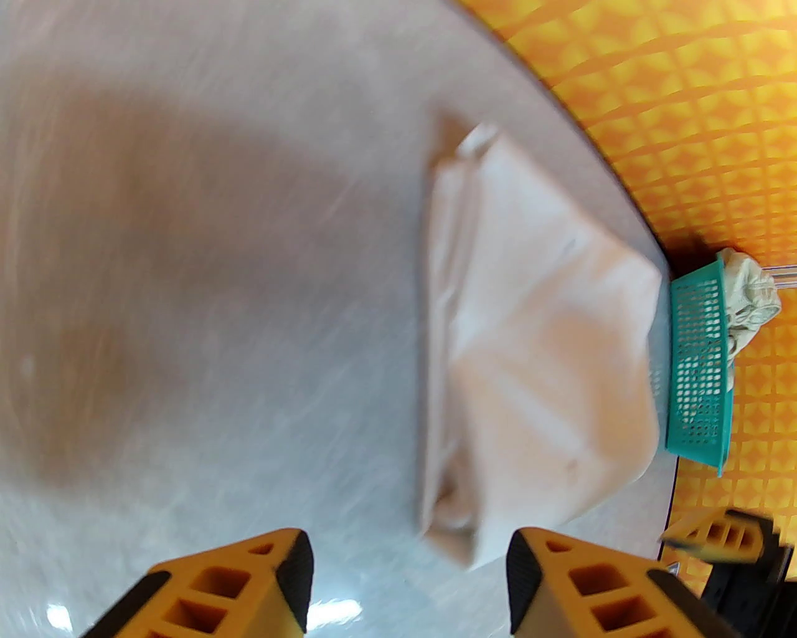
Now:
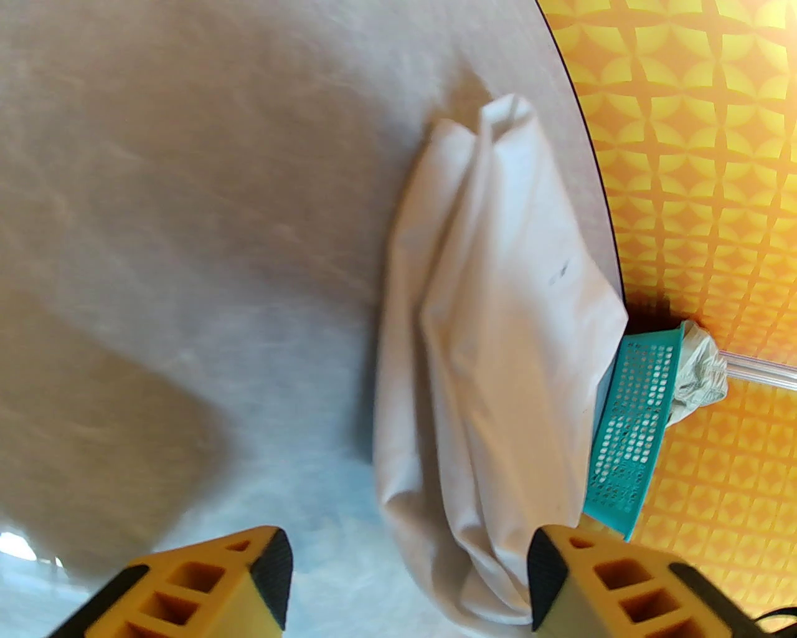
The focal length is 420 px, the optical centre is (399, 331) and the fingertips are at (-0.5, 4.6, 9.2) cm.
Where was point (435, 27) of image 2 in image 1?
[401, 100]
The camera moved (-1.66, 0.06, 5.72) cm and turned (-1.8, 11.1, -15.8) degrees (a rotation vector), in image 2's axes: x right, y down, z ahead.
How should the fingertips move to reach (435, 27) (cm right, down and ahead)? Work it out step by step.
In image 1: (401, 100)
Lens distortion: too large to triangulate
Depth ≈ 13.6 cm
Right of the camera ≈ 1.5 cm
Down from the camera ≈ -12.6 cm
Offset = (right, down, depth) - fingertips = (1.5, -12.6, 13.6) - (-0.5, 4.6, 9.2) = (2.0, -17.2, 4.4) cm
Would the fingertips close on that exact spot? no
